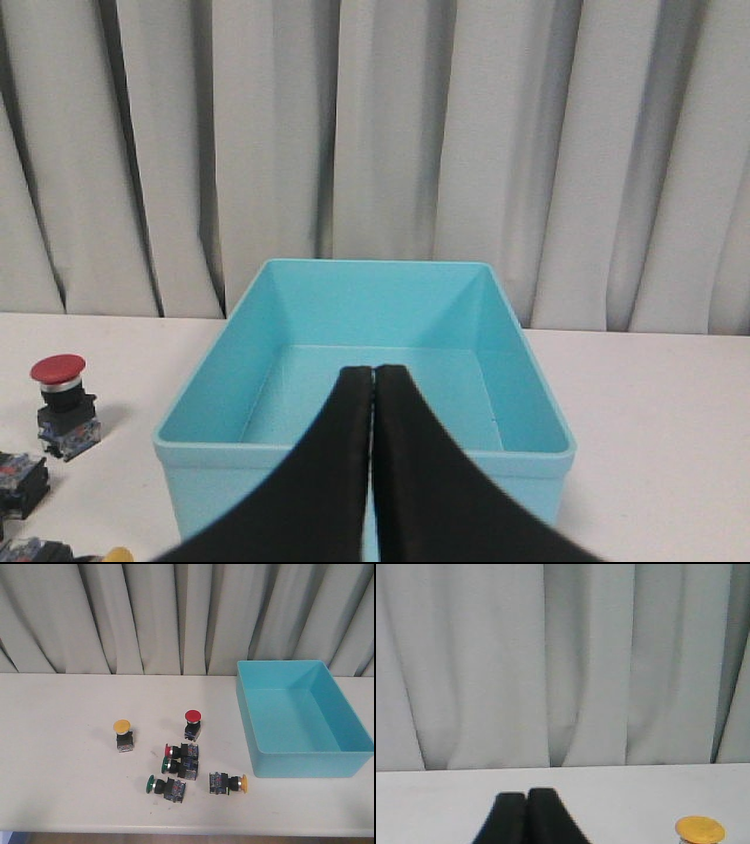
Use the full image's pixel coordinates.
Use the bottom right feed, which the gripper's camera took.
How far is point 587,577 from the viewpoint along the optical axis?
596mm

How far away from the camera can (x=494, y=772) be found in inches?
26.94

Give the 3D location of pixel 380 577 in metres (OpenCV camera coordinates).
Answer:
(-0.208, -0.144, 0.585)

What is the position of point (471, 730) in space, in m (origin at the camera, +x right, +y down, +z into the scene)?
(-0.118, 0.033, 0.661)

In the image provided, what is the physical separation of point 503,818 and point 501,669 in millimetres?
535

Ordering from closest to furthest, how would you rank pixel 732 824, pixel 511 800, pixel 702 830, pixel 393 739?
1. pixel 511 800
2. pixel 702 830
3. pixel 732 824
4. pixel 393 739

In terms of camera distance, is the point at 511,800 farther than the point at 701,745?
No

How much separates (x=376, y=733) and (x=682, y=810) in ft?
1.262

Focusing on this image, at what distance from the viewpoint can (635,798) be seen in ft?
2.054

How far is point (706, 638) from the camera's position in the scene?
638 millimetres

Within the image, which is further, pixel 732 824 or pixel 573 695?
pixel 573 695

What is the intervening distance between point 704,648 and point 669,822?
8.51 inches

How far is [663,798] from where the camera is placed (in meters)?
0.628

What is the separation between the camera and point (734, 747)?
2.320 feet

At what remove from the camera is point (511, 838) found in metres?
0.098

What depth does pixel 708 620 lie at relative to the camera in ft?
2.069

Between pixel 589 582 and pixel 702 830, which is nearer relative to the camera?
pixel 702 830

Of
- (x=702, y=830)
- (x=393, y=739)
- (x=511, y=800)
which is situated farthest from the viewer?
(x=393, y=739)

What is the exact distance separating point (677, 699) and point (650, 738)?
6.6 centimetres

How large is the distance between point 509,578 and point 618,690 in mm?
192

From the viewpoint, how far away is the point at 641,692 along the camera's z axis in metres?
0.672

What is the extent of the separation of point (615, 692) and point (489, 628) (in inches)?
6.90

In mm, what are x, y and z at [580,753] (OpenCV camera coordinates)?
(24, 65, 684)
